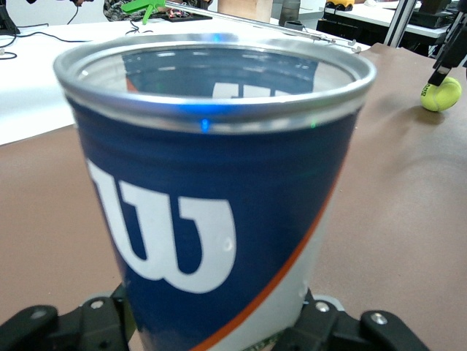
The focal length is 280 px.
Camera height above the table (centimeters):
22.8
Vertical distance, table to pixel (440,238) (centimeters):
0.0
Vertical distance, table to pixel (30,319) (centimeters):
13.2
